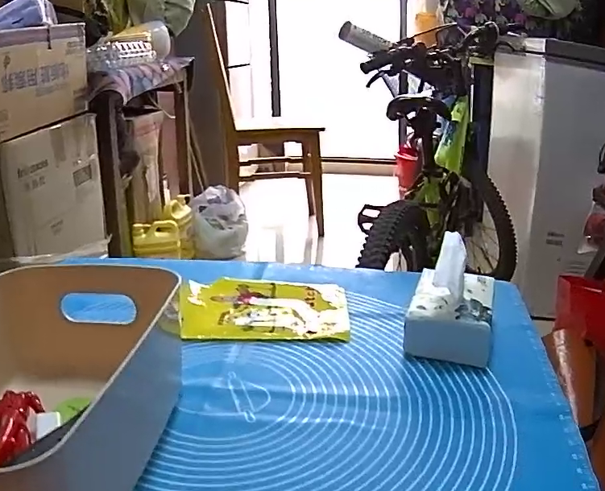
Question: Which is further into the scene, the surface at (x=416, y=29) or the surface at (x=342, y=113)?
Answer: The surface at (x=342, y=113)

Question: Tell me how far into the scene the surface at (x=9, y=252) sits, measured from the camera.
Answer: 1.183 m

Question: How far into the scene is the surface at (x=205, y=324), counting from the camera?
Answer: 0.678 m

